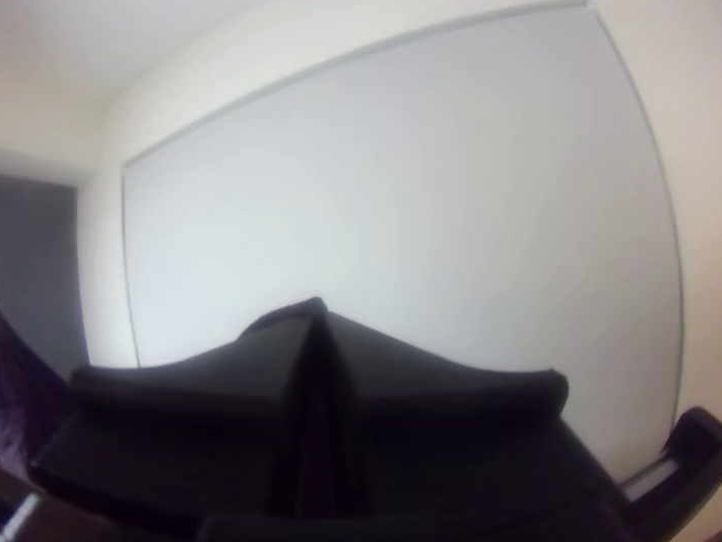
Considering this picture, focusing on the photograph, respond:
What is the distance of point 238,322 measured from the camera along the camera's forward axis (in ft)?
3.402

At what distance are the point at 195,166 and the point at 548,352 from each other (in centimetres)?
123.2

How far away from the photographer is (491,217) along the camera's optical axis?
762 millimetres

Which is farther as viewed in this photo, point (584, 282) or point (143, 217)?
point (143, 217)

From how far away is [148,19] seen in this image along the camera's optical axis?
95.2 cm

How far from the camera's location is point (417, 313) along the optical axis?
0.831 meters

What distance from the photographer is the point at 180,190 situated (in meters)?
1.129

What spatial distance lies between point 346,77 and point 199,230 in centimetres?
69.4

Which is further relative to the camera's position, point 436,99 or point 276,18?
point 276,18

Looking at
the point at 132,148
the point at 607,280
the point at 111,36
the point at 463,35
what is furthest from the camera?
the point at 132,148

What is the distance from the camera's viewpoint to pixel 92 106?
1290mm

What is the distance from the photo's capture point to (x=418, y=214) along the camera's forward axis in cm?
82.6

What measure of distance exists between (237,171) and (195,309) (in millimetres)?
496

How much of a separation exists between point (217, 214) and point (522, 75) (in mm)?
999

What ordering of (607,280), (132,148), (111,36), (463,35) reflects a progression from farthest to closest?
(132,148), (111,36), (463,35), (607,280)

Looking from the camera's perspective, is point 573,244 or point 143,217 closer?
point 573,244

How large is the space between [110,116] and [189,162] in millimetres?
835

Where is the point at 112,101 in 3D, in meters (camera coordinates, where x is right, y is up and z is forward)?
(-1.317, 0.880, 1.345)

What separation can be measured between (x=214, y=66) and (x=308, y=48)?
427mm

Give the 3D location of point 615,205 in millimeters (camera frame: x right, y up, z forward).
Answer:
(606, 128, 650)

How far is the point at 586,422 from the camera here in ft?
2.235

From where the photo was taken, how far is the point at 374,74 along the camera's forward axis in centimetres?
85.2

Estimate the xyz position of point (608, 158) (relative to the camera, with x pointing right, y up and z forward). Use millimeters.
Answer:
(603, 242, 647)
